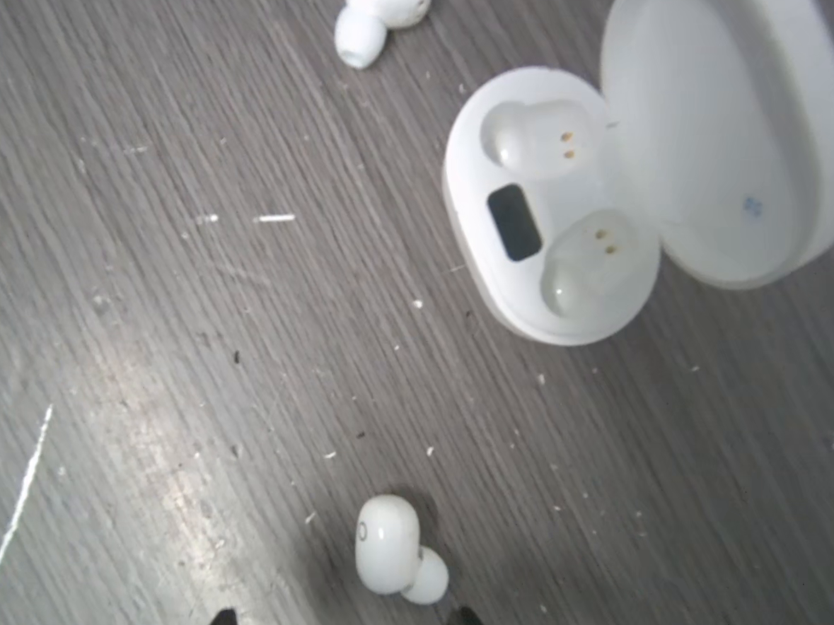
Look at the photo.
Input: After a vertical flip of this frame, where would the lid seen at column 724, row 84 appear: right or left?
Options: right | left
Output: right
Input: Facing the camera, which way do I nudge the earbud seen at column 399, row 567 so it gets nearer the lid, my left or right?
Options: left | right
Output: left
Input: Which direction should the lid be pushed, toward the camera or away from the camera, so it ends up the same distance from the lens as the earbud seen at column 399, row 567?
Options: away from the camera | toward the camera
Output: away from the camera
